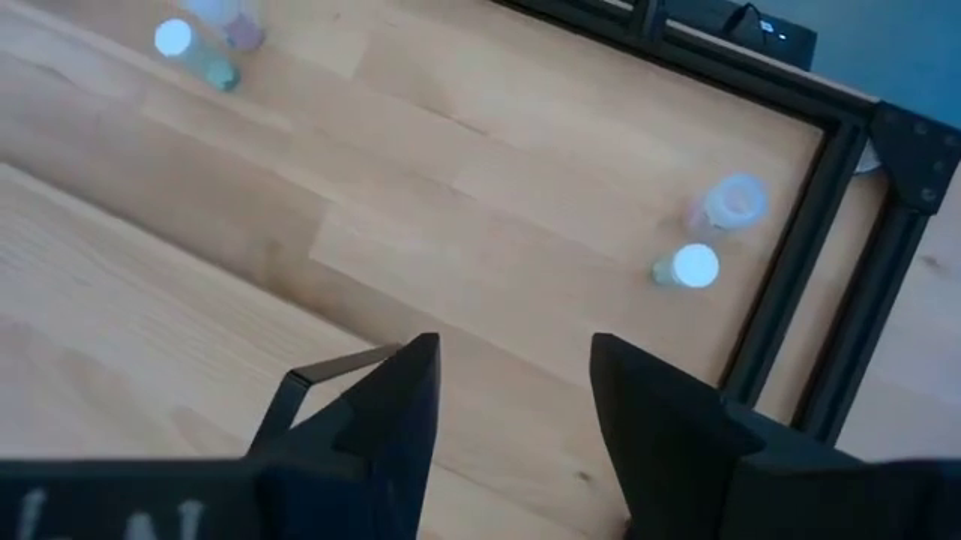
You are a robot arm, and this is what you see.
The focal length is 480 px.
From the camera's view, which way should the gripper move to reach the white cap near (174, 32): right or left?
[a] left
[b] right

a

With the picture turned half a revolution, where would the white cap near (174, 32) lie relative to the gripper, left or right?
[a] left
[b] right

b

